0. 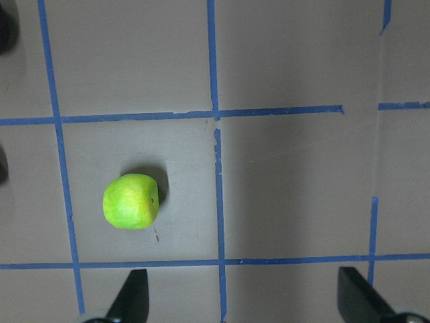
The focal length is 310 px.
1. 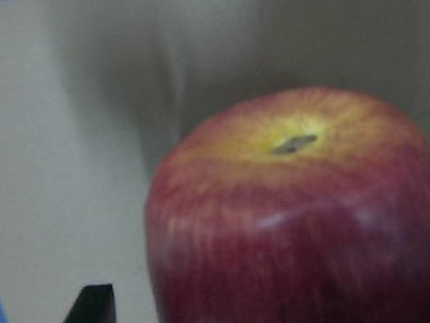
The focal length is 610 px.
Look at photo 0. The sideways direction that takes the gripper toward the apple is left.
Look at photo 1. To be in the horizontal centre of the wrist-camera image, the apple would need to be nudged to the left.
